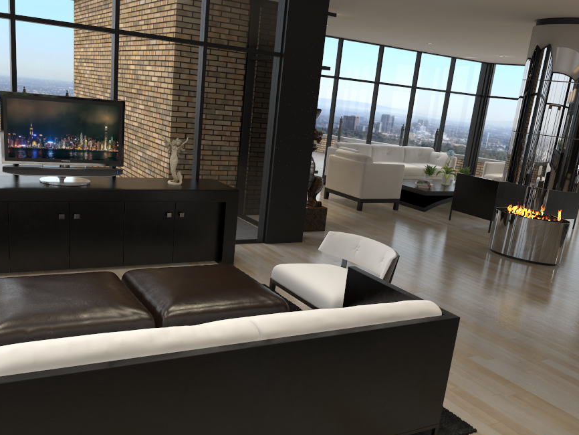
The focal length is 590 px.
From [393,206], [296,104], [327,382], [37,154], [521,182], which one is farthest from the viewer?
[393,206]

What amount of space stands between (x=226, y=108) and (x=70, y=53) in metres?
1.59

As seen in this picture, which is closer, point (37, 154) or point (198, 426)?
point (198, 426)

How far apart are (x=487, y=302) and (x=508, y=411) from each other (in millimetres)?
2124

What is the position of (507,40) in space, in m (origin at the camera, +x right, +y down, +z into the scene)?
(3.27, -2.64, 9.14)

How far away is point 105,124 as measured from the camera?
5.11 metres

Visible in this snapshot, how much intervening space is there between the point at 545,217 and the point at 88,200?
5220 mm

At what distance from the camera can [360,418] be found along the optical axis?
8.26ft

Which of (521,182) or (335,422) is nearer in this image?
(335,422)

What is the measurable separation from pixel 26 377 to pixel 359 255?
3.00 m

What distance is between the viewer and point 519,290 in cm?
592

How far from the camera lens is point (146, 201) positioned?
5.13 meters

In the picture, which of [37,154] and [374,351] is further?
[37,154]

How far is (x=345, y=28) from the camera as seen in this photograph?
976 cm

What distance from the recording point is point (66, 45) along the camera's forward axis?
527cm

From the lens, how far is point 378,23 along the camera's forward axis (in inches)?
342

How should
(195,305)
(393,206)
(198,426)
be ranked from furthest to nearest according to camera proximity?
(393,206), (195,305), (198,426)

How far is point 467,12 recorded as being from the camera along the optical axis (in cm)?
697

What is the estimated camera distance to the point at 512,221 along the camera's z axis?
7170 millimetres

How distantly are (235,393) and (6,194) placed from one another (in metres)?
3.22

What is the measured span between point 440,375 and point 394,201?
707 centimetres

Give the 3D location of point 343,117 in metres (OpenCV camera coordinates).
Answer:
(1.07, -1.95, 11.80)

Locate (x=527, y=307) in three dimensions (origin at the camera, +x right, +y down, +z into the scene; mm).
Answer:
(2181, 825, 5388)
